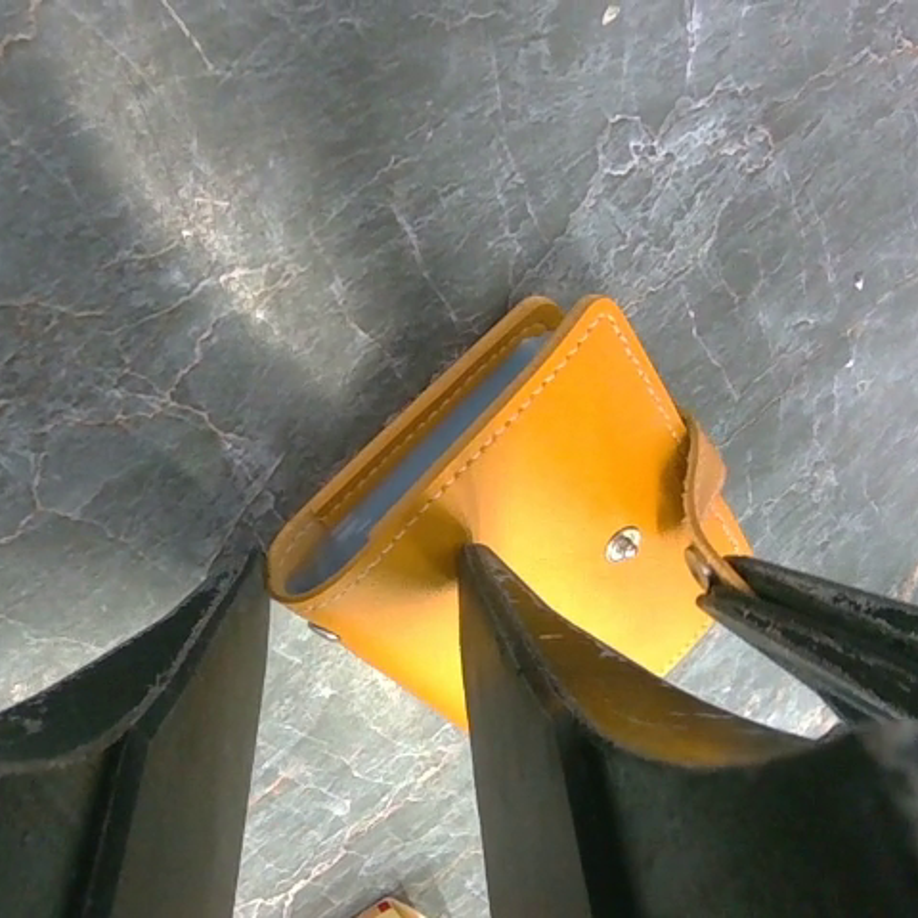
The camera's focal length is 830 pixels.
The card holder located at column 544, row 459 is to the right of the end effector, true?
Yes.

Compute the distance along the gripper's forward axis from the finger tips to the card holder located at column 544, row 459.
1.3 centimetres.

